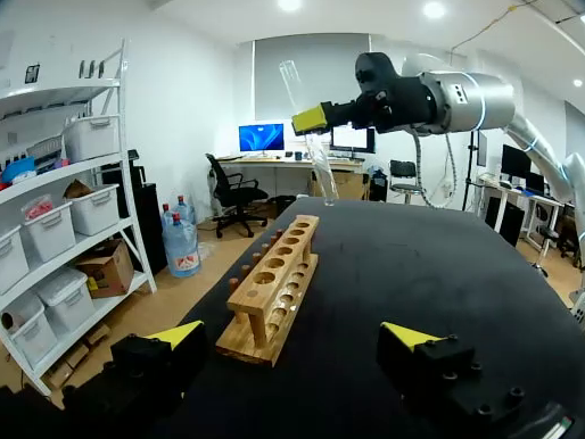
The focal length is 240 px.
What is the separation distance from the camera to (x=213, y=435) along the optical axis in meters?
0.133

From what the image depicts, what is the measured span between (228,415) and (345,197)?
6.154 feet

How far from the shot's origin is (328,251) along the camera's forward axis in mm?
474

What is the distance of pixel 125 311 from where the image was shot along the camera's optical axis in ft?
4.074

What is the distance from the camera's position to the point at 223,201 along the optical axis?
223.5cm

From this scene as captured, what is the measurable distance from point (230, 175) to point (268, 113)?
3.183 ft

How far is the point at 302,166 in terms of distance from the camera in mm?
2428

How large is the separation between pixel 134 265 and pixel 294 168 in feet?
6.722

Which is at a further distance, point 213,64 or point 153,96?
point 213,64

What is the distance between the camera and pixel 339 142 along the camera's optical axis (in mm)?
2677

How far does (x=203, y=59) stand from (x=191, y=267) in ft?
7.665

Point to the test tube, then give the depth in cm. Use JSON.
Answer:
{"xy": [320, 165], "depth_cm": 29.3}

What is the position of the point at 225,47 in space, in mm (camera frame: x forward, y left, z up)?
(2493, 865, 2311)

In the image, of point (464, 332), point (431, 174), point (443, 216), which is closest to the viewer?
point (464, 332)

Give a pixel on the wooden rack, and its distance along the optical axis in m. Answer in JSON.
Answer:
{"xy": [274, 290], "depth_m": 0.216}

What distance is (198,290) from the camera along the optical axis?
153.9 cm

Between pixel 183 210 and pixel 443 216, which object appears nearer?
pixel 443 216

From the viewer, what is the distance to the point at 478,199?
7.026ft

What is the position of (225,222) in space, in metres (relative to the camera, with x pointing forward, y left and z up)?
(2.644, 0.752, -0.026)
